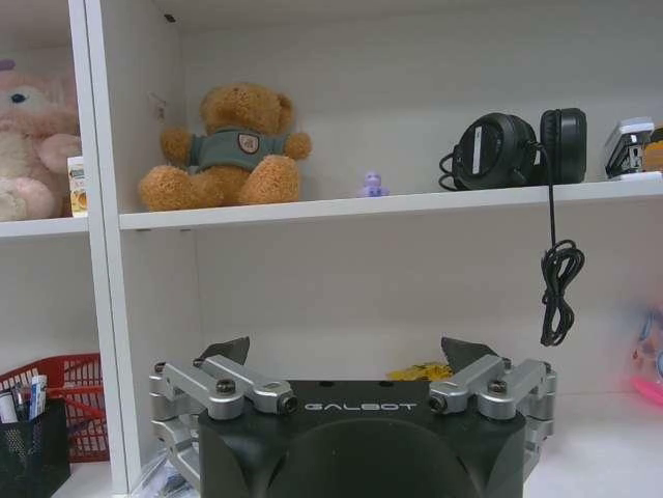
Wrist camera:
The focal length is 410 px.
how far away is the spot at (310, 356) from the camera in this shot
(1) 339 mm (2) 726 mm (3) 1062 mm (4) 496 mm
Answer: (2) 726 mm
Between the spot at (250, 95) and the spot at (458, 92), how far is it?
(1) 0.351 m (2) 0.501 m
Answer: (1) 0.351 m
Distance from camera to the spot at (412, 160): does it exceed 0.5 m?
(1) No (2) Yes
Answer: (2) Yes
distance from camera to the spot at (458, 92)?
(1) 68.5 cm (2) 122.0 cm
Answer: (1) 68.5 cm
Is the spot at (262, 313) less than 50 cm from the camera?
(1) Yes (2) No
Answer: (2) No
